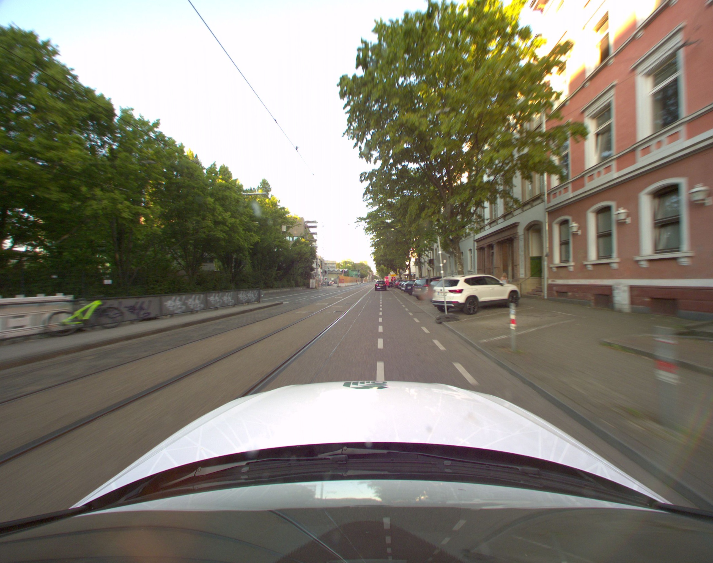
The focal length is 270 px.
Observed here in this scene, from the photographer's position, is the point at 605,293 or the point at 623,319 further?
the point at 605,293

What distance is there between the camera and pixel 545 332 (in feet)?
21.9

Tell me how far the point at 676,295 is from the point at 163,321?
53.8ft

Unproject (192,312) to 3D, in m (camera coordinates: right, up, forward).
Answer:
(-7.65, -1.48, 12.10)

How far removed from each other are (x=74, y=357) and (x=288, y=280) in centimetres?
4136

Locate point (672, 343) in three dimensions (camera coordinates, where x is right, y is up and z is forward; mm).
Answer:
(5589, -1135, 4798)

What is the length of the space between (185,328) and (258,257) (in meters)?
29.9

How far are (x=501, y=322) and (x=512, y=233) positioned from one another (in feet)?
38.9

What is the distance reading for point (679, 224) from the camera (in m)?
7.76

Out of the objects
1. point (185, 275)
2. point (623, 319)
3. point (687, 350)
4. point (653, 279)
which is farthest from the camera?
point (185, 275)

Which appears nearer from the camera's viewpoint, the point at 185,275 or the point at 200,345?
the point at 200,345

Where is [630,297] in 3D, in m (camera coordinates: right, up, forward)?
(9.47, -0.59, 9.37)

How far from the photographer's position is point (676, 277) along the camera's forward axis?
7926 millimetres

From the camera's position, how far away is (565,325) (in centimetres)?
720

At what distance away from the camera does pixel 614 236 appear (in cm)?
1003

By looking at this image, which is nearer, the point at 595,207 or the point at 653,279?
the point at 653,279

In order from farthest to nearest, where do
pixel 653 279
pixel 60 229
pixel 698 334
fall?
pixel 60 229, pixel 653 279, pixel 698 334

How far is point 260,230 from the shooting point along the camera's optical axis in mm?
36448

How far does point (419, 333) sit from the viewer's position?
24.4 feet

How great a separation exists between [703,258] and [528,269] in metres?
8.82

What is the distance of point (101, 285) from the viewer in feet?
61.0

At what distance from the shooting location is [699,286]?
24.0ft

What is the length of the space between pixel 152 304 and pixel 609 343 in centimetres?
1384
